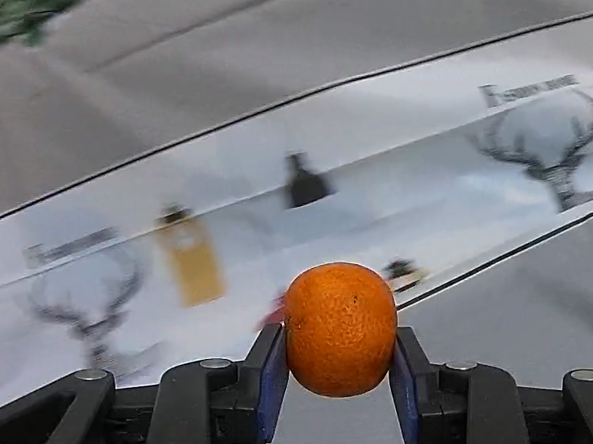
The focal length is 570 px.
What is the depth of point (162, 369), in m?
0.606
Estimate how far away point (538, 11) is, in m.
0.627
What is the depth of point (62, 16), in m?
0.664
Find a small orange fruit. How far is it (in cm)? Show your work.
Location: (338, 305)
Edge pixels: (341, 262), (341, 396)
Size in the image = 396 - 262 = 134 px
Actual size ~ 3.2 cm
Depth = focal length * actual size / size in the image = 570 * 3.2 / 134 = 13.6 cm
